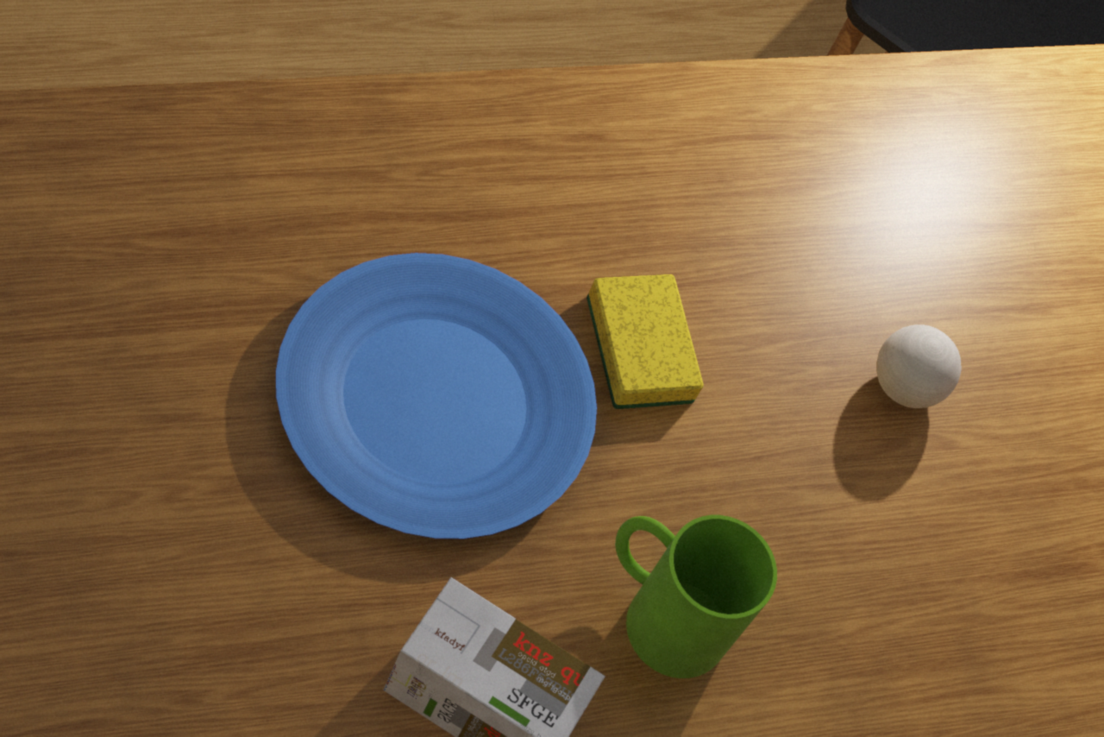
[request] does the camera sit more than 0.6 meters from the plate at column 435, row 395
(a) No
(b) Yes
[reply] b
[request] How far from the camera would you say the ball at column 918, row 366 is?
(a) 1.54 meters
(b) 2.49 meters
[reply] a
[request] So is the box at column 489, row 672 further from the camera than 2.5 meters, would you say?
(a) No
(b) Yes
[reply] a
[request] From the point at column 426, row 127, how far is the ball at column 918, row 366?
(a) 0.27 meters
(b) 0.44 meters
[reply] b
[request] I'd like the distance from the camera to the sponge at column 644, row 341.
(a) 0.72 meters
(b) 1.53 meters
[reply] b
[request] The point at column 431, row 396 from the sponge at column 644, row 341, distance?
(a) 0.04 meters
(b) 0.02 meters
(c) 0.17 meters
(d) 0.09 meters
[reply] c
